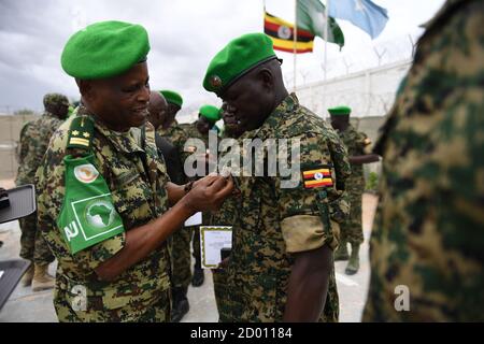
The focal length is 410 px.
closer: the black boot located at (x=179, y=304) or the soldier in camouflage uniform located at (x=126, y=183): soldier in camouflage uniform
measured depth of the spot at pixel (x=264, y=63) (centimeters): 97.7
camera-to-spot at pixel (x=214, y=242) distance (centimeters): 113.2
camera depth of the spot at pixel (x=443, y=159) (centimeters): 44.5
